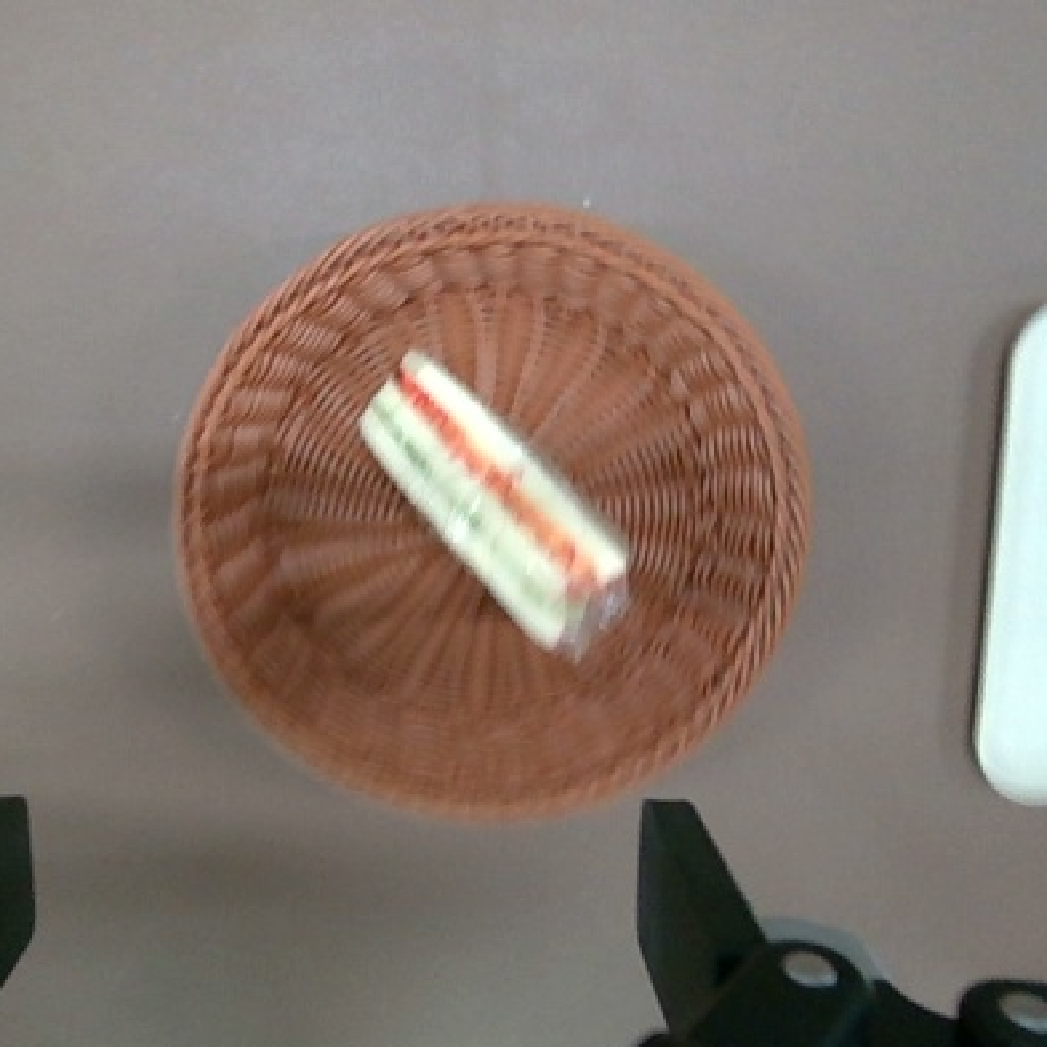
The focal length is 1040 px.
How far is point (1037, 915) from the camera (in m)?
0.57
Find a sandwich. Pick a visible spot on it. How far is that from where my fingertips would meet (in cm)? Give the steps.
Where the fingertips would meet: at (343, 813), depth ~ 16.3 cm
Sandwich: at (496, 502), depth ~ 43.4 cm
Ahead = object depth - fingertip depth = 43.4 - 16.3 = 27.1 cm
Right of the fingertips ~ 4.4 cm
Down from the fingertips ~ -4.4 cm
Total distance = sqrt(ahead**2 + right**2 + down**2) = sqrt(27.1**2 + 4.4**2 + (-4.4)**2) = 27.8 cm
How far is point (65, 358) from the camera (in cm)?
51.5
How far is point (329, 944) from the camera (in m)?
0.58
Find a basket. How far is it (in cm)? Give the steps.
Location: (283, 603)
Edges: (177, 511), (808, 511)
Apparent span = 808 - 177 = 631 px
Physical span ~ 28.9 cm
Distance from the camera = focal length * physical span / apparent span = 1040 * 28.9 / 631 = 47.6 cm
